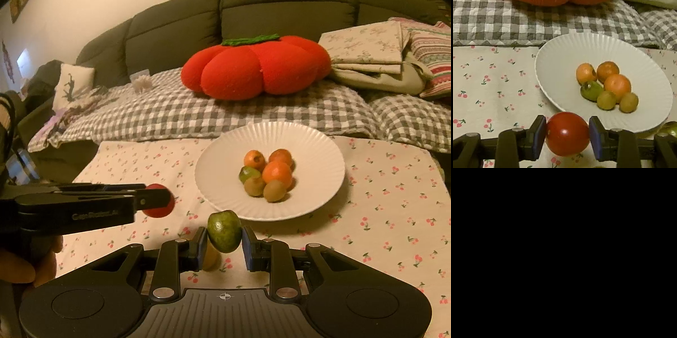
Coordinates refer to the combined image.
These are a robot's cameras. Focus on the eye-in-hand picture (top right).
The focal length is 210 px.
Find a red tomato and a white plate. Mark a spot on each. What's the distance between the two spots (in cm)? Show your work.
Red tomato: pixel (567, 136), depth ≈ 14.3 cm
White plate: pixel (559, 62), depth ≈ 32.6 cm
Gap in the image plane ≈ 6.1 cm
Depth gap = 32.6 - 14.3 = 18.3 cm
Distance = √(gap in the image plane² + depth gap²) = √(6.1² + 18.3²) = 19.3 cm
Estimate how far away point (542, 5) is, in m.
0.371
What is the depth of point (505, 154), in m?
0.080
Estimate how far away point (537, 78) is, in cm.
26.6
